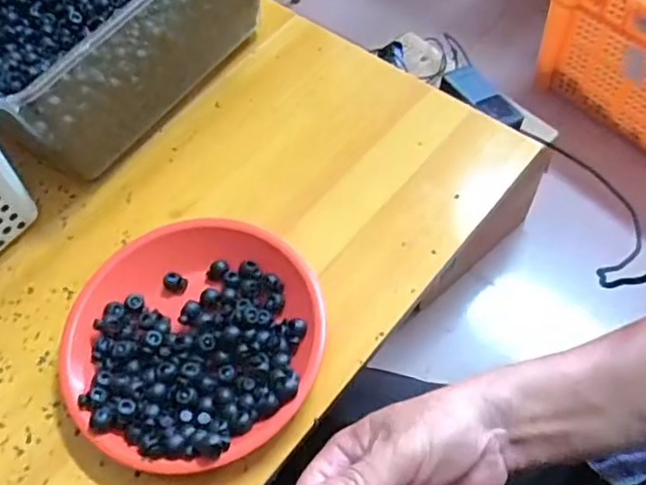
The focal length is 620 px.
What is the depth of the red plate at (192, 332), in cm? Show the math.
Edge pixels: (60, 342), (326, 342)
Real size ≈ 20.1 cm
Size in the image = 326 − 60 = 266 px
Distance = focal length × real size / size in the image = 620 × 20.1 / 266 = 46.8 cm
